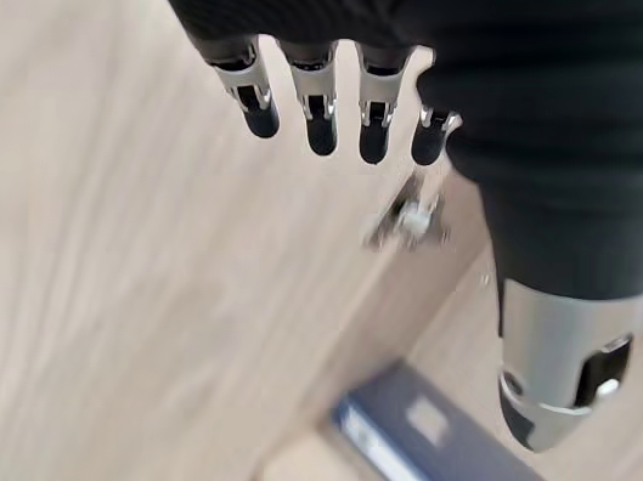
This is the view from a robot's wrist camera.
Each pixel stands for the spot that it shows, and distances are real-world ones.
measured distance the point at x=176, y=355 to the point at x=6, y=476:
101 millimeters
measured distance the point at x=626, y=288 to the point at x=610, y=114:
30 millimeters
measured distance the point at x=4, y=249 to the point at x=181, y=382:
121 millimeters
the point at x=181, y=382 compared to the point at x=610, y=114, nearer:
the point at x=610, y=114
nearer to lens (the point at x=633, y=385 / the point at x=626, y=288):
the point at x=626, y=288
distance camera to the point at x=4, y=249:
159 millimeters
